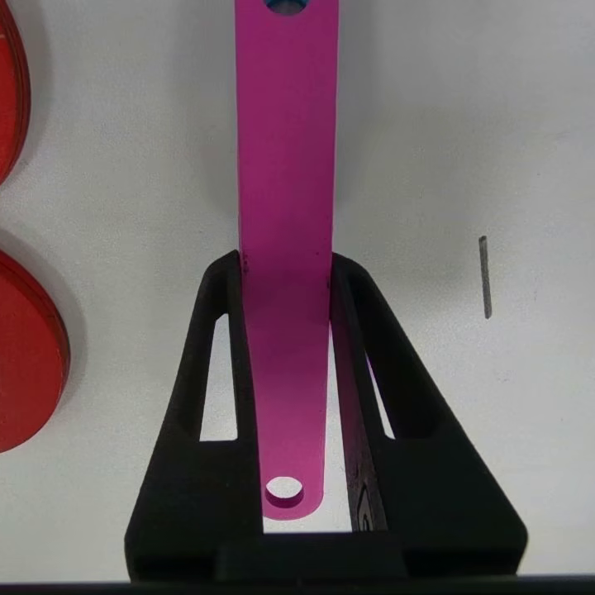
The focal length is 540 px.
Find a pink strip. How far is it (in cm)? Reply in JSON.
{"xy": [286, 165], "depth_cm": 10.7}
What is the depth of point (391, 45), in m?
0.114
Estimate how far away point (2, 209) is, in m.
0.130
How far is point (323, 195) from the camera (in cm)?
10.9
